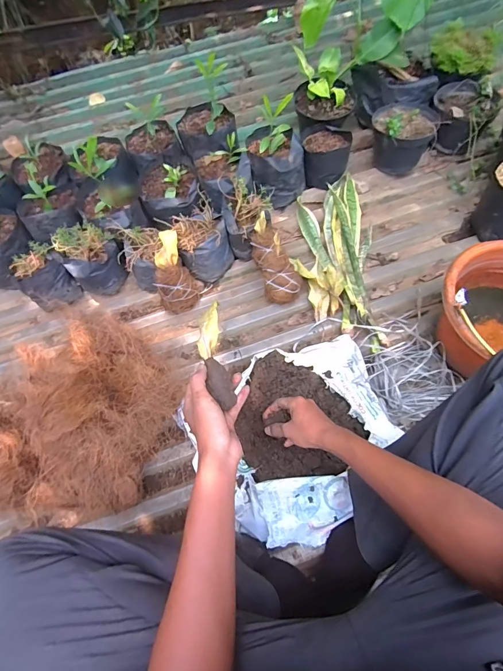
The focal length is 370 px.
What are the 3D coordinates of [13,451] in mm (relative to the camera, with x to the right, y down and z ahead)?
(-439, 213, 677)

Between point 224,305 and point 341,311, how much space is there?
28.1cm

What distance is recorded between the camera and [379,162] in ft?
3.485

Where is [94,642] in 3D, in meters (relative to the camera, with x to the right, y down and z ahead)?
(-0.151, 0.295, 0.354)

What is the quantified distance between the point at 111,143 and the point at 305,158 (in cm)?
52.4

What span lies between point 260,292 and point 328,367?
265 millimetres

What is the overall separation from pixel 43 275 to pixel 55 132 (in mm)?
654

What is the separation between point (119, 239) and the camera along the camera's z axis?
2.997 feet

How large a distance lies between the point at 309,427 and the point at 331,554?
0.841 feet

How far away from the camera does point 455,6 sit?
1.482 meters

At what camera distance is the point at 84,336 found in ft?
2.492

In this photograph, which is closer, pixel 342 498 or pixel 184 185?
pixel 342 498

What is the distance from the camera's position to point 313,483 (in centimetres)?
62.7

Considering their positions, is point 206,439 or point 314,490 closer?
point 206,439

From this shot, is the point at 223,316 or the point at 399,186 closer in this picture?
the point at 223,316

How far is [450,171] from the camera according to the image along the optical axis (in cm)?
106.6

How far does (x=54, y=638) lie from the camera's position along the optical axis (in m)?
0.343

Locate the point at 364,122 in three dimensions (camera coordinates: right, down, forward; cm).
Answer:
(35.0, -66.1, 113.9)

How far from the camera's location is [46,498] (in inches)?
26.26

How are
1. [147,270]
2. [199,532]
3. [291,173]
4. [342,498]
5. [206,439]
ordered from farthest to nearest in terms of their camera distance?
1. [291,173]
2. [147,270]
3. [342,498]
4. [206,439]
5. [199,532]

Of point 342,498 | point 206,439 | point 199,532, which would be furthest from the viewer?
point 342,498

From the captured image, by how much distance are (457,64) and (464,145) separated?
230 millimetres

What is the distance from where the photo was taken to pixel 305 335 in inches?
34.02
